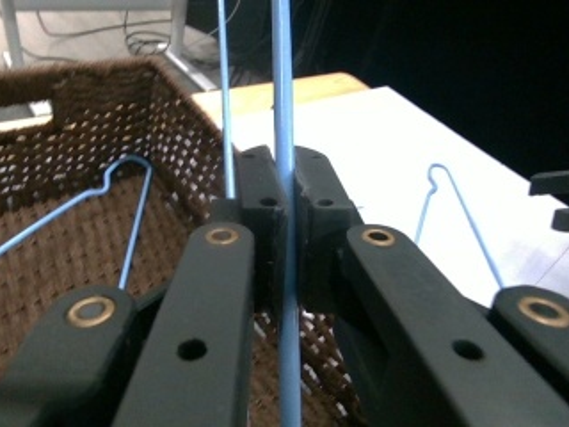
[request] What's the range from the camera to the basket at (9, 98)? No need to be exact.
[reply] About 27 cm.
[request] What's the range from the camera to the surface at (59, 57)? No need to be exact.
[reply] About 170 cm.
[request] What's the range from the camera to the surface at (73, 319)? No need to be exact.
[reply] About 6 cm.
